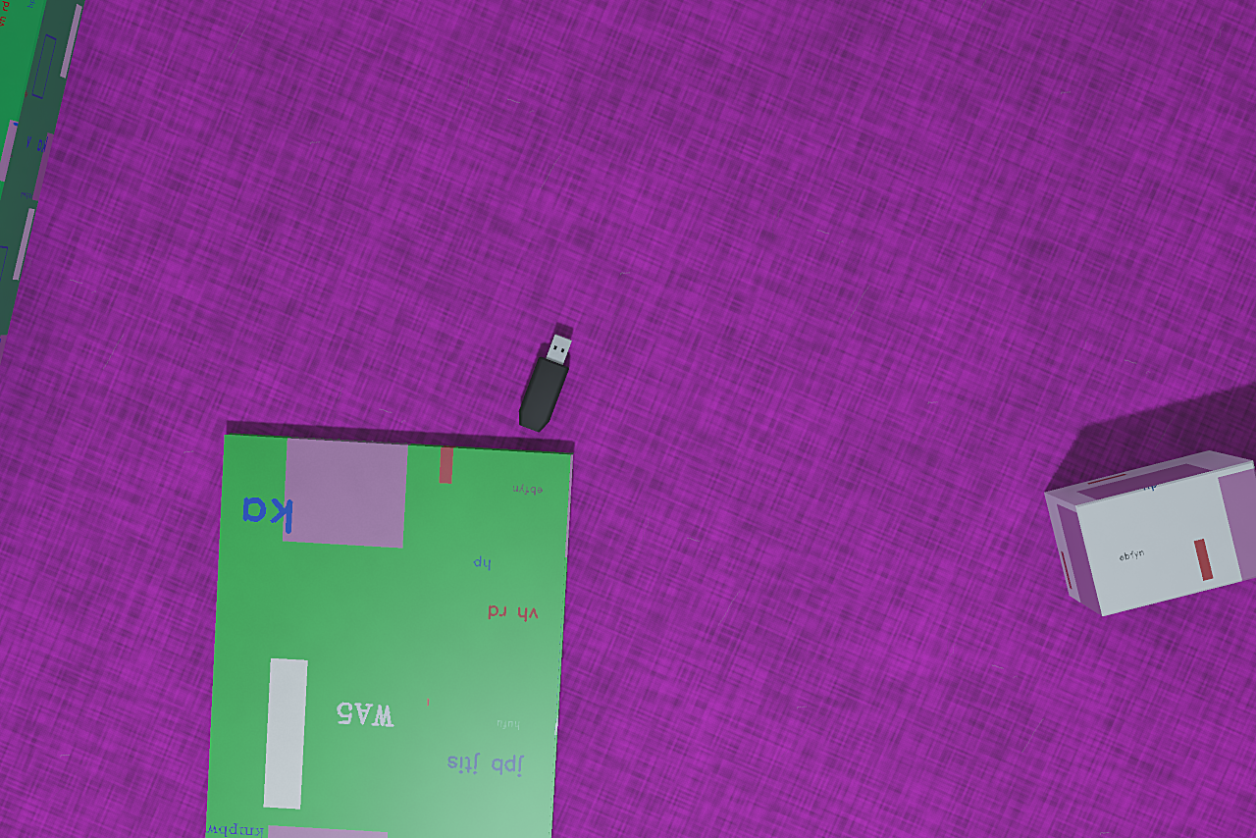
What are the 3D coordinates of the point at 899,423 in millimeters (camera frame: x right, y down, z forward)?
(123, 2, 842)

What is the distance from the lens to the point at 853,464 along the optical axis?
84.3cm

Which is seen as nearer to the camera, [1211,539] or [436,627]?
[1211,539]

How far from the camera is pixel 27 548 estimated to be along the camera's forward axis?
2.773 feet

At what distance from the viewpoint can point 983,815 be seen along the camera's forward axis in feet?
2.797

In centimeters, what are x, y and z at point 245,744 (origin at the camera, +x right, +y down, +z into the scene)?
(-17.3, 14.7, 83.9)

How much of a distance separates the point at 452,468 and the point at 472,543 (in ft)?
0.114

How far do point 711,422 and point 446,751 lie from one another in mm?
191

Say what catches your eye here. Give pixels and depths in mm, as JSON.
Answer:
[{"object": "box", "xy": [1157, 531], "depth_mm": 784}]

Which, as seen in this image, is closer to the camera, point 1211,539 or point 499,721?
point 1211,539

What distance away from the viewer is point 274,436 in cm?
84.1

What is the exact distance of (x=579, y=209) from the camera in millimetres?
837

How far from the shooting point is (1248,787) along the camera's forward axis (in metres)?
0.852

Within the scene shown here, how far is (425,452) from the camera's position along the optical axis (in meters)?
0.831

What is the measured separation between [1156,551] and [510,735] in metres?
0.295

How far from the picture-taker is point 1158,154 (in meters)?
0.836

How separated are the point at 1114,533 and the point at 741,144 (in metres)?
0.237
